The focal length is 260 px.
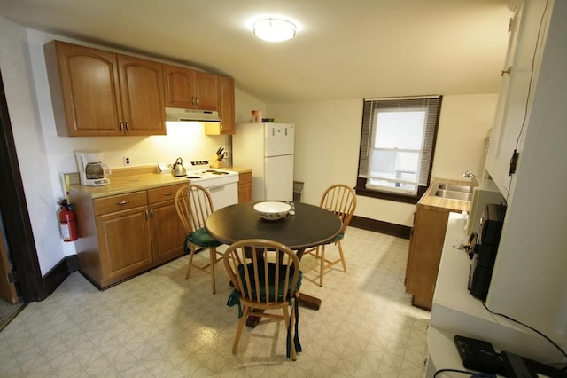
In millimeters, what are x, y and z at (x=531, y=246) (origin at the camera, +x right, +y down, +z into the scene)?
(835, 193, 875)

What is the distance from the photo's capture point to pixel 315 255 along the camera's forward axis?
115 inches

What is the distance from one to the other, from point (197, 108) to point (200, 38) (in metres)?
0.93

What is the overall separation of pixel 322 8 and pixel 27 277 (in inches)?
122

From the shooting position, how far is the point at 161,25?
6.98ft

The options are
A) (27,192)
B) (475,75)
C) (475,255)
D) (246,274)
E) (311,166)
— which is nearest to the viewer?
(475,255)

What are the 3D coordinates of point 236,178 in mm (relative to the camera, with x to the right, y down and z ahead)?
(-616, -135, 3434)

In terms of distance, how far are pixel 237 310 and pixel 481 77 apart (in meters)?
3.18

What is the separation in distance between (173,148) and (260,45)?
5.56 feet

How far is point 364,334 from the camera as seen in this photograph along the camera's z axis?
1900mm

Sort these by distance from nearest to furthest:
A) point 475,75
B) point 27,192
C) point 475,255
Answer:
point 475,255 < point 27,192 < point 475,75

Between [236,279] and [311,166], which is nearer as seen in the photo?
[236,279]

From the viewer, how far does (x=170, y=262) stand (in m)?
2.88

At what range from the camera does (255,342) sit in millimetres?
1804

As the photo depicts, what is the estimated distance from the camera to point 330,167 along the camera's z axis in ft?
13.7

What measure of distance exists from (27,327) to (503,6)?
3.87 meters

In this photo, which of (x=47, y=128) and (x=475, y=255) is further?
(x=47, y=128)

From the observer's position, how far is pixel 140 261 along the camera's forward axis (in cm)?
258

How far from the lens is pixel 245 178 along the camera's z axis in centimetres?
371

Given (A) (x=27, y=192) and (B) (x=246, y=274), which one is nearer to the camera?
(B) (x=246, y=274)

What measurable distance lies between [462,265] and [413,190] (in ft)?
7.72

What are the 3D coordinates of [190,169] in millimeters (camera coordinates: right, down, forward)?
(-1269, -259, 3520)

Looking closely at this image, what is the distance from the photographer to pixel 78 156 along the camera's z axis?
244cm
